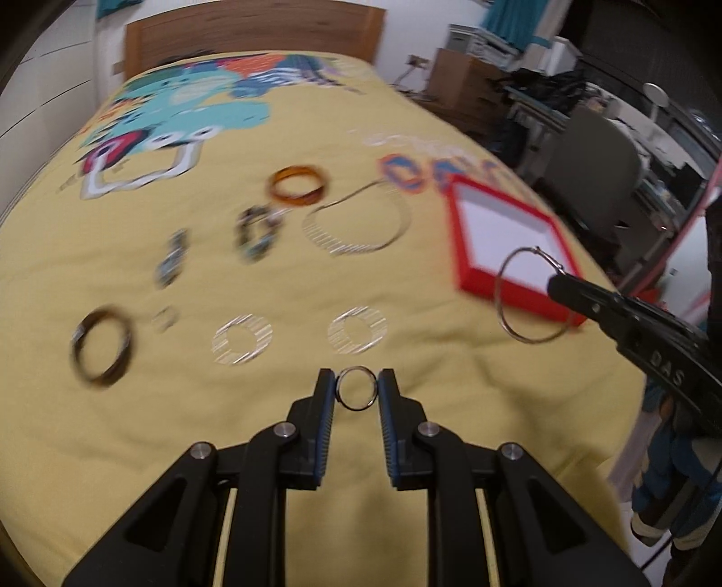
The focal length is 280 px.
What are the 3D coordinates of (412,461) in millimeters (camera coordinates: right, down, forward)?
(15, 44, 67)

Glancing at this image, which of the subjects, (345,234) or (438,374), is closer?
(438,374)

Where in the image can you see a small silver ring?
[357, 394]

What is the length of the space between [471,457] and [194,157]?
1.565 feet

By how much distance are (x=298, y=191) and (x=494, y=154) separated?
167.2 centimetres

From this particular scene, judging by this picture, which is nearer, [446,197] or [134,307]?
[134,307]

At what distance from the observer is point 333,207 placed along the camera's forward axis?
307mm

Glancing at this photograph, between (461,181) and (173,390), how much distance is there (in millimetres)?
437

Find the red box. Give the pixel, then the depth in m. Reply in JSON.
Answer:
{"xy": [506, 235], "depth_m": 0.362}

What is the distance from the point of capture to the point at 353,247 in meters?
0.276

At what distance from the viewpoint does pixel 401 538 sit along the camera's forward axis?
0.134m

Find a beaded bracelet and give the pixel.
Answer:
(255, 235)

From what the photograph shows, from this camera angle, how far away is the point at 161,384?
0.554 ft

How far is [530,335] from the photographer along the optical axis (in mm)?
261

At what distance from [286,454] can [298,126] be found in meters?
0.558

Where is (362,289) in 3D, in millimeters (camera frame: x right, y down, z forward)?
(5, -13, 248)

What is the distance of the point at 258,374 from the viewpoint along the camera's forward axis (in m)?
0.190

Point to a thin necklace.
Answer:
(357, 226)

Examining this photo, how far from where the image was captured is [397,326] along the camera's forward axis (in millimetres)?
232

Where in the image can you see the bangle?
(528, 296)

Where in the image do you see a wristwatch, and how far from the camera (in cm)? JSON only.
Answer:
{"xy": [172, 262], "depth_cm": 22.6}

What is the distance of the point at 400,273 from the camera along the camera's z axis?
10.51 inches

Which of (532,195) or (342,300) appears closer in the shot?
(342,300)
